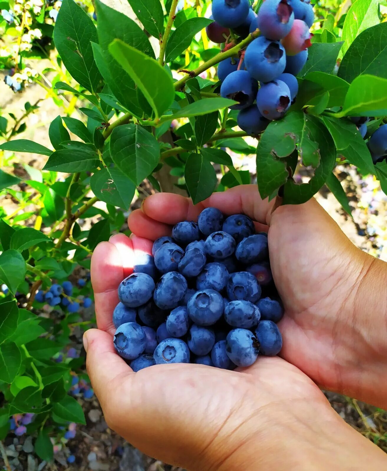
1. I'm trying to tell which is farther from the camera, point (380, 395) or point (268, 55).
Point (380, 395) is further.
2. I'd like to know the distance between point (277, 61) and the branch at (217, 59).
approx 2.8 cm
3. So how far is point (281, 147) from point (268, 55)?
It's about 3.3 cm.
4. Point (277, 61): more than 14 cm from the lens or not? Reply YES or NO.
YES
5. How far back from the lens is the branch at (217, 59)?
Depth: 19.6 cm.
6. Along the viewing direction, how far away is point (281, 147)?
The camera is 18.5 cm from point (281, 147).
